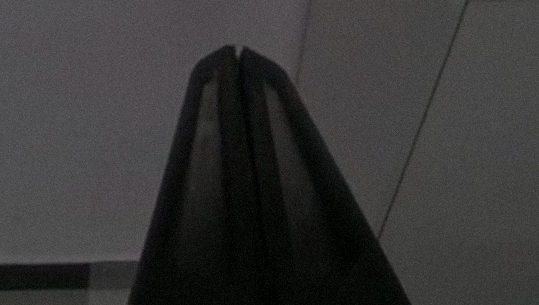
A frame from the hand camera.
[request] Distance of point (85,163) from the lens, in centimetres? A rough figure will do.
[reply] 75 cm
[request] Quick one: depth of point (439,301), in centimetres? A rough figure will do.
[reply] 56 cm
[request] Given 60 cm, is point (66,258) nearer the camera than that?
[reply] no
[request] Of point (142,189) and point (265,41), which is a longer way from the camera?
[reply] point (142,189)
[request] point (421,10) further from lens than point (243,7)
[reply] no
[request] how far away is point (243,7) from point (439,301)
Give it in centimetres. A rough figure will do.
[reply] 31 cm
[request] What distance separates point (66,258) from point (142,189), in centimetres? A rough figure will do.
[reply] 18 cm
